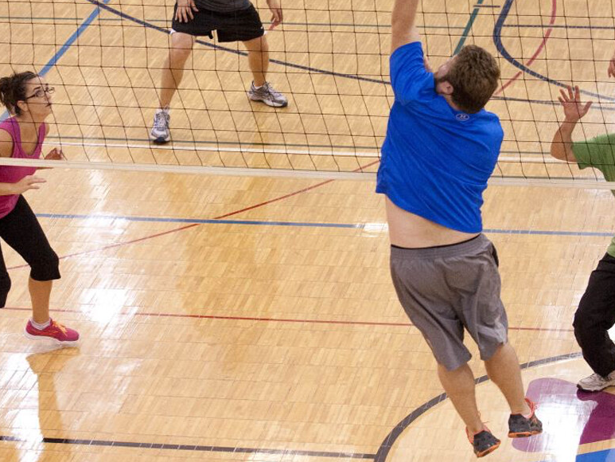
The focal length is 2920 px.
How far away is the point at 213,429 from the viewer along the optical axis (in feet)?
48.2

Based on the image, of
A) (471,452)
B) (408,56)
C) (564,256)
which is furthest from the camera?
(564,256)

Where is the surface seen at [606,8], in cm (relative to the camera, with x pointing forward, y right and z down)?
(2464, 252, -187)

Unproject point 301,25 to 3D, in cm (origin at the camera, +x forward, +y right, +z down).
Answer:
(2445, -5, -173)

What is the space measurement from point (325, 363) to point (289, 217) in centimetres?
335

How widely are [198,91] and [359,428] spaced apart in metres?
8.44

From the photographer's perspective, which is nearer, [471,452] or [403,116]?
[403,116]

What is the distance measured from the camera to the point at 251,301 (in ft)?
55.9

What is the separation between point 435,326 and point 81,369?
4097 mm

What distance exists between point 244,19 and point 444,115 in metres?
9.70

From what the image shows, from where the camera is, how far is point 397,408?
1488 centimetres

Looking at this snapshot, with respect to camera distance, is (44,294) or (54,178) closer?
(44,294)

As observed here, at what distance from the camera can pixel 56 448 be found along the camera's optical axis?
1450cm

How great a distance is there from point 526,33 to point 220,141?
3.91 meters

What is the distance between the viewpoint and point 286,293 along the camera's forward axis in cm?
1717

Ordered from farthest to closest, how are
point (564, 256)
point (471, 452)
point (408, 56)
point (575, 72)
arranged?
1. point (575, 72)
2. point (564, 256)
3. point (471, 452)
4. point (408, 56)

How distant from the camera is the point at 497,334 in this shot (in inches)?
477

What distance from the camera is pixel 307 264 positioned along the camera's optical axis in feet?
58.4

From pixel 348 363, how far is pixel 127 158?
5245 millimetres

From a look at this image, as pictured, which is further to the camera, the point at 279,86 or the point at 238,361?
the point at 279,86

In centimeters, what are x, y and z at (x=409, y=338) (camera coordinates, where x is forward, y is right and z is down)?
(1616, 56, 59)

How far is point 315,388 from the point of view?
15.3 meters

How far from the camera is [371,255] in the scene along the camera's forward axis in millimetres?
17931
